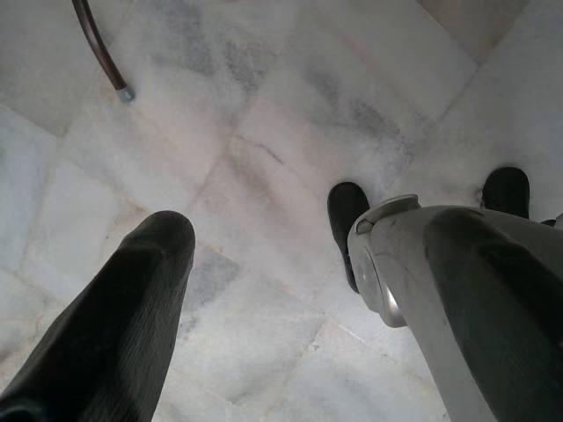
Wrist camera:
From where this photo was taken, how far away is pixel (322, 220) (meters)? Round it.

Its depth is about 0.60 m.

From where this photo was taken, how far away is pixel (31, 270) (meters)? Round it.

Its depth is about 0.66 m.

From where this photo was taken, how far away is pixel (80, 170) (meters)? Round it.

Its depth is about 0.63 m.

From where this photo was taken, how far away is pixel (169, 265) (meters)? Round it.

Its depth is about 0.08 m.

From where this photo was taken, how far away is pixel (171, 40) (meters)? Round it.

Its depth is about 0.58 m.

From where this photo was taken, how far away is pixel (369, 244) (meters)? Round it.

Its depth is about 0.30 m.

